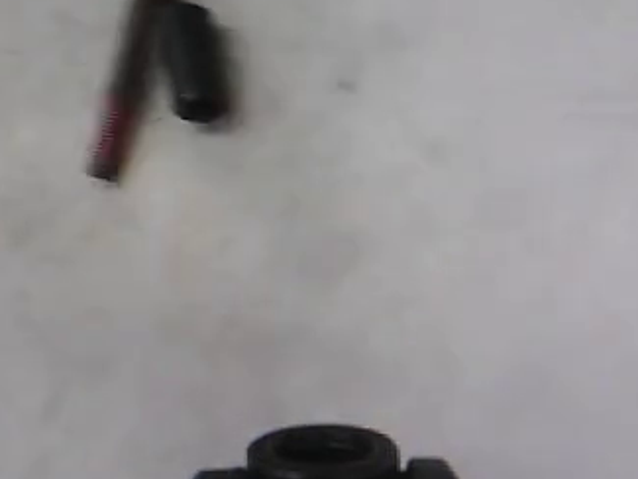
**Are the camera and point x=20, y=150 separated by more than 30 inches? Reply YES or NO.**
NO

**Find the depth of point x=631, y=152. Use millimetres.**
268 millimetres

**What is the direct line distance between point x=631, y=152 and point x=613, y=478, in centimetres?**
8.8 centimetres

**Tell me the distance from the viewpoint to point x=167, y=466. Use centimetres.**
29.4 centimetres

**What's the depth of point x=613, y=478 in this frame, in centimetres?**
25.3 centimetres

